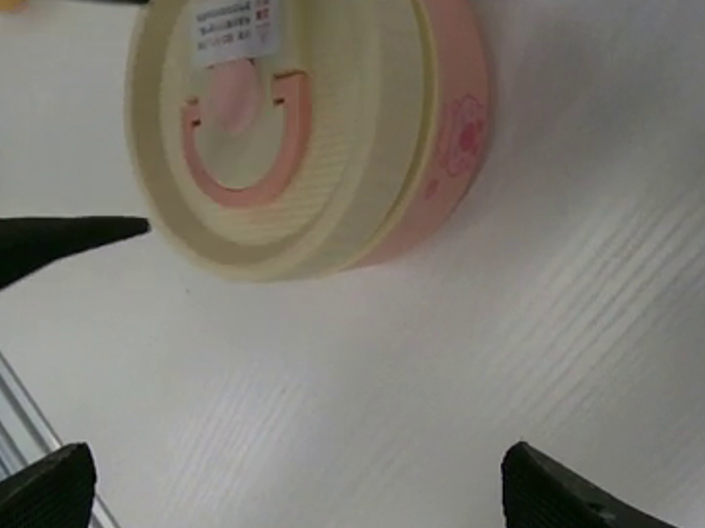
* **finger-to-round pink-topped container seen at column 309, row 105 gap:** 12.2 cm
